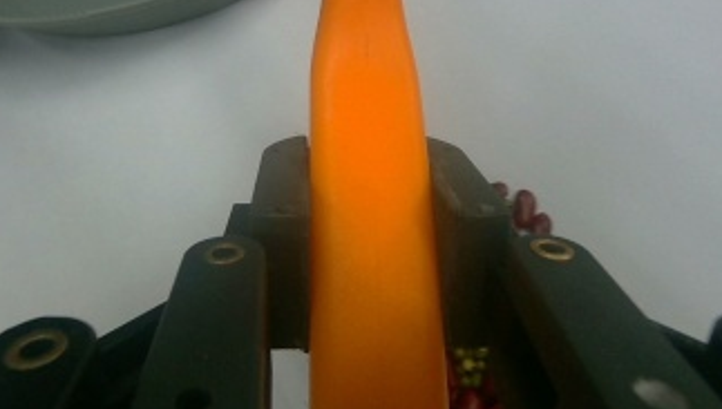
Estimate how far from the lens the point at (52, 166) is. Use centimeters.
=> Roughly 19.5 centimeters from the viewpoint.
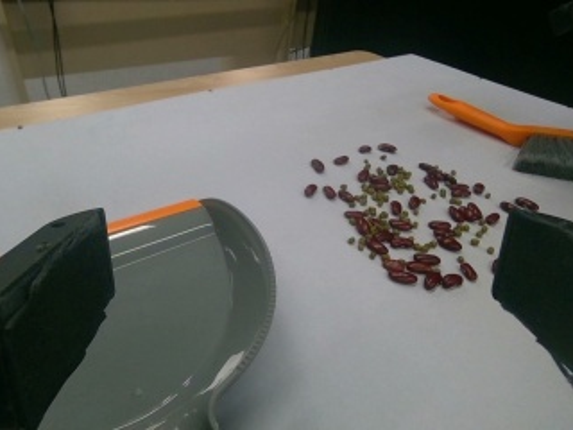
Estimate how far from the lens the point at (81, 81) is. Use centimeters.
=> Roughly 136.3 centimeters from the viewpoint.
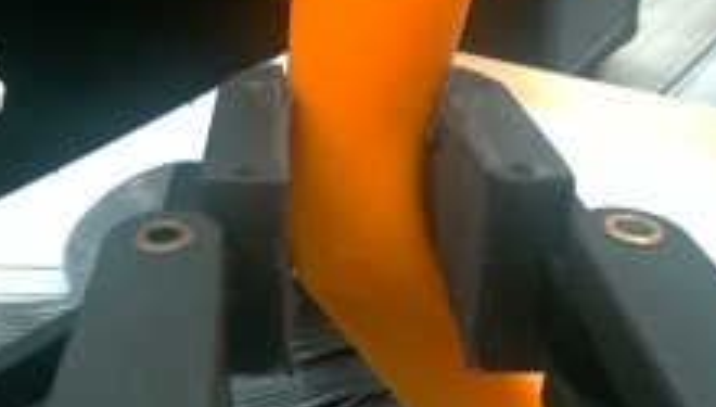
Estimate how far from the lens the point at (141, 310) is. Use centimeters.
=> Roughly 6.1 centimeters from the viewpoint.
